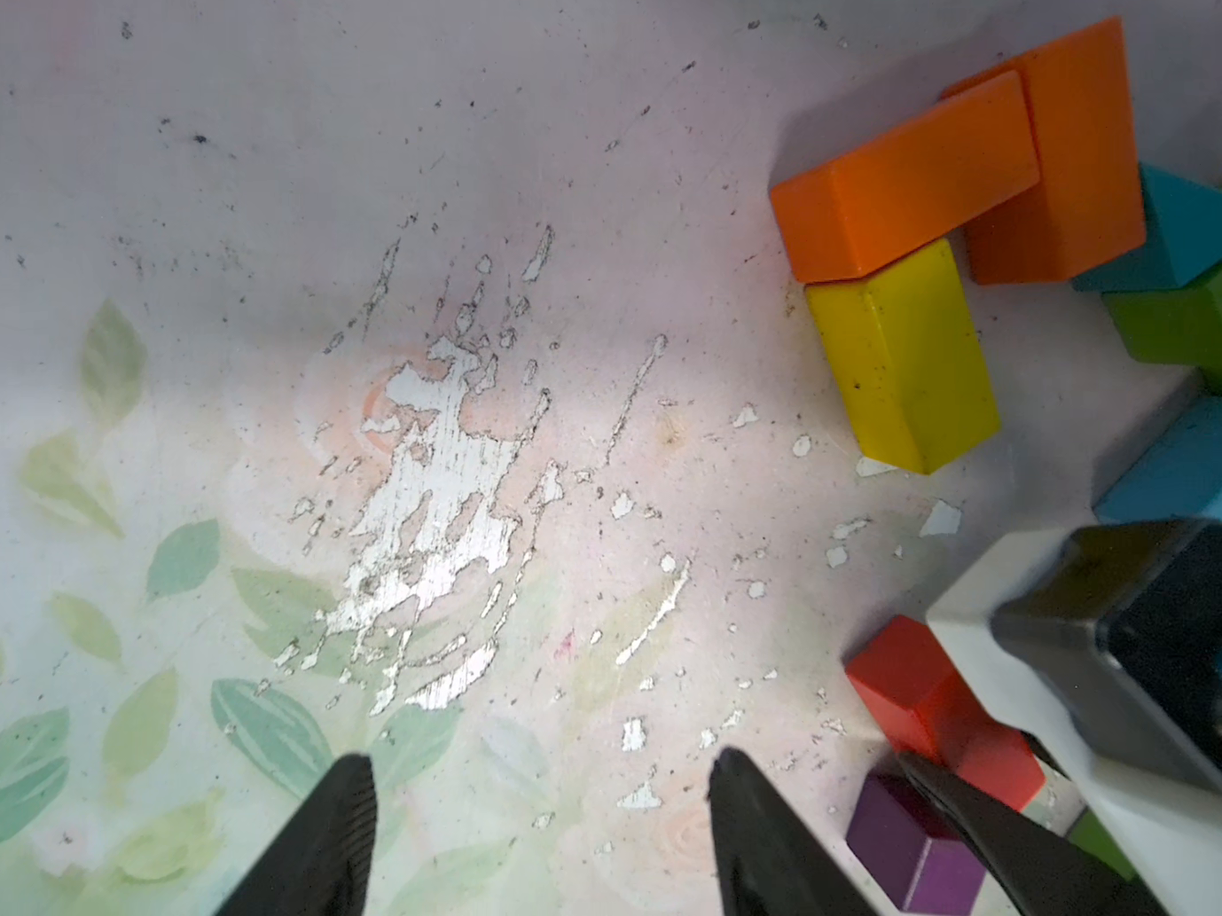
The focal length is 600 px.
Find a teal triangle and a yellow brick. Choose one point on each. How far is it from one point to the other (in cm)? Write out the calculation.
Teal triangle: pixel (1181, 230), depth ≈ 17.4 cm
Yellow brick: pixel (902, 358), depth ≈ 16.7 cm
Difference across the image ≈ 9.3 cm
Depth difference = 17.4 - 16.7 = 0.7 cm
Distance = sqrt(difference across the image^2 + depth difference^2) = sqrt(9.3^2 + 0.7^2) = 9.3 cm
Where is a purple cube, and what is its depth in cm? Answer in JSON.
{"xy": [904, 856], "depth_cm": 20.4}
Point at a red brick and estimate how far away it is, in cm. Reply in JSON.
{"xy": [923, 699], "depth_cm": 18.9}
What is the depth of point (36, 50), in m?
0.15
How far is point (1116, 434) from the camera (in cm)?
21.8
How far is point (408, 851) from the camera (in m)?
0.20
